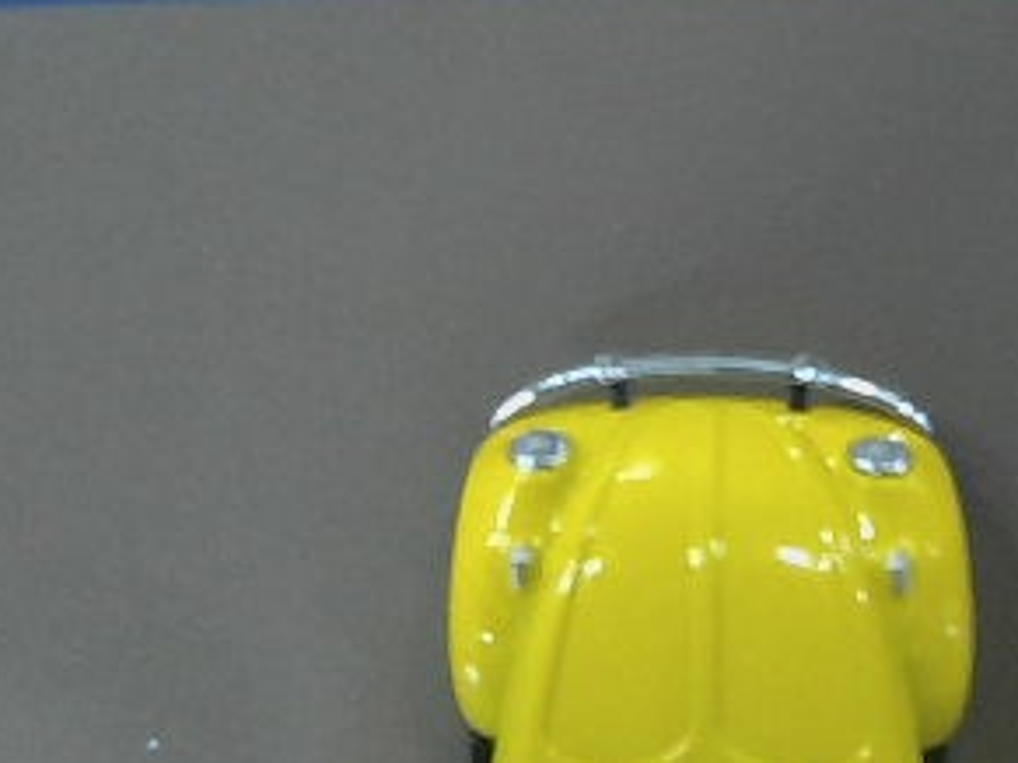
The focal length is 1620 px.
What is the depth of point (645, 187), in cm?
17.0
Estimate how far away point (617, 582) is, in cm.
14.3
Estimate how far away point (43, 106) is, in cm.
17.2
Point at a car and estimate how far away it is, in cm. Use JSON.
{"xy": [708, 561], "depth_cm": 14.3}
